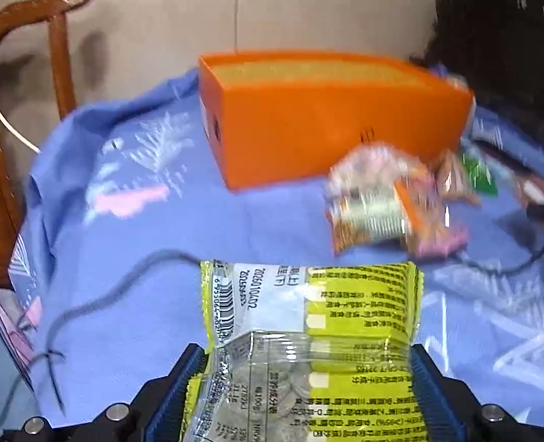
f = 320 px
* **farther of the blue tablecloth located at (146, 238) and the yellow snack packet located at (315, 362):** The blue tablecloth.
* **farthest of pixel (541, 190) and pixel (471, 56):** Pixel (471, 56).
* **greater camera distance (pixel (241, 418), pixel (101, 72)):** Pixel (101, 72).
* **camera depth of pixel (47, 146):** 15.4 inches.
